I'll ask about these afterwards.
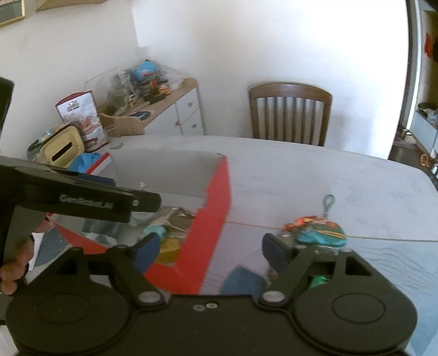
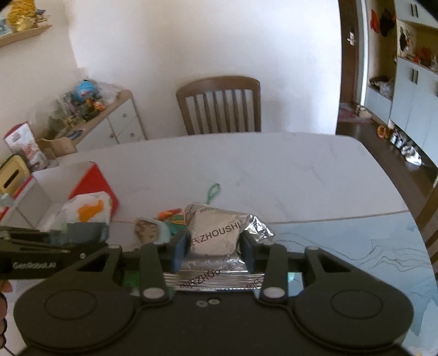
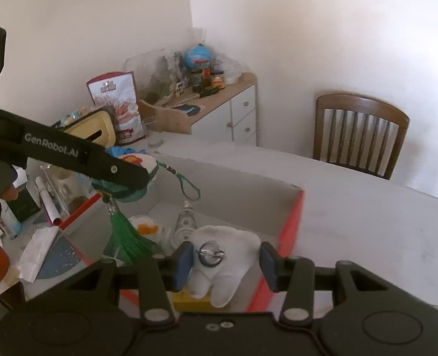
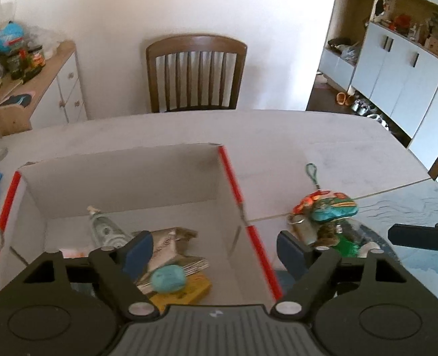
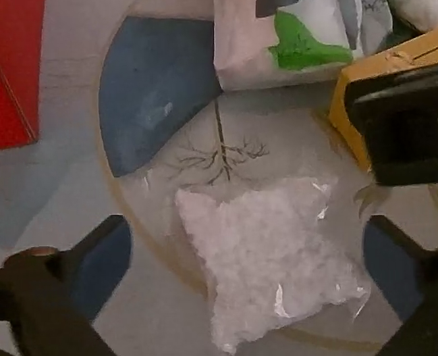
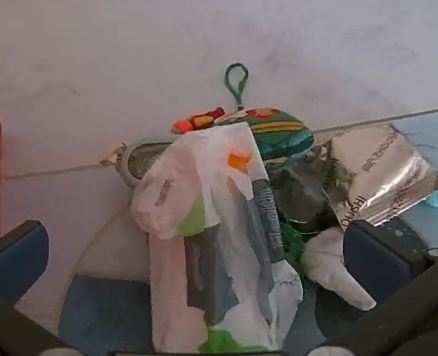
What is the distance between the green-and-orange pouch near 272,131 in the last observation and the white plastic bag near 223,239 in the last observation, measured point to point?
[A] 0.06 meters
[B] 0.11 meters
B
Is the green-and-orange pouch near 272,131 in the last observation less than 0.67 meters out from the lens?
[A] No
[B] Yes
B
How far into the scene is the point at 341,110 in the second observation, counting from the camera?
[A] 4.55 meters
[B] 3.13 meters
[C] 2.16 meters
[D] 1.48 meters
C
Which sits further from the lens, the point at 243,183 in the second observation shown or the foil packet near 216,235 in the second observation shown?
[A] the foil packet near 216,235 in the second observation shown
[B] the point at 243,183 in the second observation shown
B
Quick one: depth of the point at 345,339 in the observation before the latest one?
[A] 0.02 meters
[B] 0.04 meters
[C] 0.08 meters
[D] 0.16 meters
D
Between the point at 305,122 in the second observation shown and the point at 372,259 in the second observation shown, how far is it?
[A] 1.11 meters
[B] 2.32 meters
A
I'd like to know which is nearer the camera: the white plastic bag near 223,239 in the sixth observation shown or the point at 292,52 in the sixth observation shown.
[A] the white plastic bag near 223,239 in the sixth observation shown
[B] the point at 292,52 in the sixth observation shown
A
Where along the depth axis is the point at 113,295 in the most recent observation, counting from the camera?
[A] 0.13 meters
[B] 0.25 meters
B
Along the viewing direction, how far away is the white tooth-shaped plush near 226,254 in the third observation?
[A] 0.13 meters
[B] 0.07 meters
A
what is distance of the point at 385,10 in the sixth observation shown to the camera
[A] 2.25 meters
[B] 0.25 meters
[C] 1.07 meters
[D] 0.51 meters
D
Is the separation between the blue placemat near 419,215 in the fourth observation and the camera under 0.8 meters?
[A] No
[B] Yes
B
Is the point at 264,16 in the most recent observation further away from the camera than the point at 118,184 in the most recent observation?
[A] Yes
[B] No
A
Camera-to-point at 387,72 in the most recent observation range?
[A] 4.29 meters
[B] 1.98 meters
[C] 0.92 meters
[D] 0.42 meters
D
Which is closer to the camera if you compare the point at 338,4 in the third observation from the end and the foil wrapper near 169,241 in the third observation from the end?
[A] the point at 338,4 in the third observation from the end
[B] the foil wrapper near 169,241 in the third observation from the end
B
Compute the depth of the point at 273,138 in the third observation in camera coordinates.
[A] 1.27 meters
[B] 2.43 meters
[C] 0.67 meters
A
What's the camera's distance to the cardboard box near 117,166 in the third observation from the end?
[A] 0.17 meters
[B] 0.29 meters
B
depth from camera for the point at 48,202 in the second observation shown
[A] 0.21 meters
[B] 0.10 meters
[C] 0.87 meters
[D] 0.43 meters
D
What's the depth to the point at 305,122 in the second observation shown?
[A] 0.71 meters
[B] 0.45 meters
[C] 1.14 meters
C
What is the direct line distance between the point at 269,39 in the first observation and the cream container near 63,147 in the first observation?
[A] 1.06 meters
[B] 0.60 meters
A
